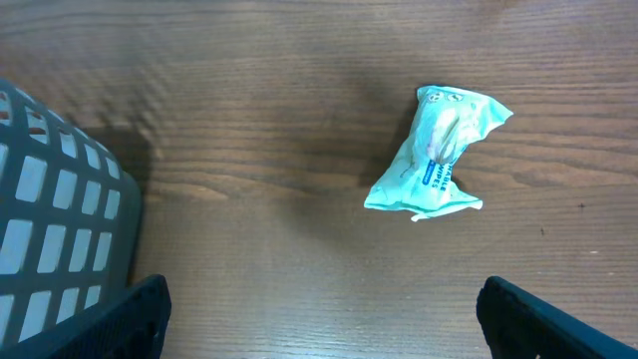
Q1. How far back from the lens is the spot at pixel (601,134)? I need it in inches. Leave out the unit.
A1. 11

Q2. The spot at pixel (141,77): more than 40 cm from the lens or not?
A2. no

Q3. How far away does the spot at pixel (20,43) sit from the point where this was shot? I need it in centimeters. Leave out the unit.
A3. 34

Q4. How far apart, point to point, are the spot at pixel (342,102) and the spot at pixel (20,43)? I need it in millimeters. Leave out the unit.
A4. 353

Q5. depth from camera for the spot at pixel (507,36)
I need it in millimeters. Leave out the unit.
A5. 297

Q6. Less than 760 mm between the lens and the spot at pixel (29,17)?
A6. yes

